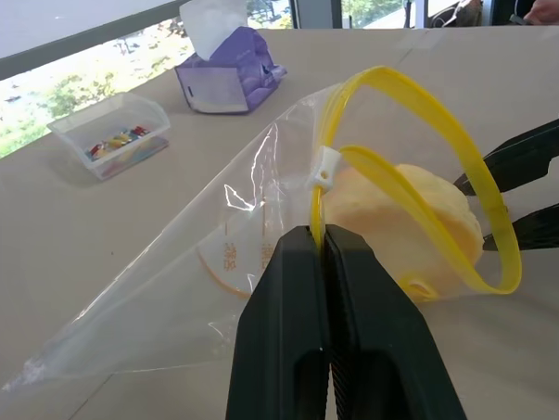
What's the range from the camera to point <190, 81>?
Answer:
42.1 centimetres or so.
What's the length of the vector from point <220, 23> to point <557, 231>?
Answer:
38.4 centimetres
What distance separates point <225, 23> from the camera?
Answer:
41.8 centimetres.
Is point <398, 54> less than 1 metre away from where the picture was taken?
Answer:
yes
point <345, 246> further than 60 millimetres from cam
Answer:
yes
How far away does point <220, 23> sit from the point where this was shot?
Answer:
The camera is 41.2 centimetres from point <220, 23>.
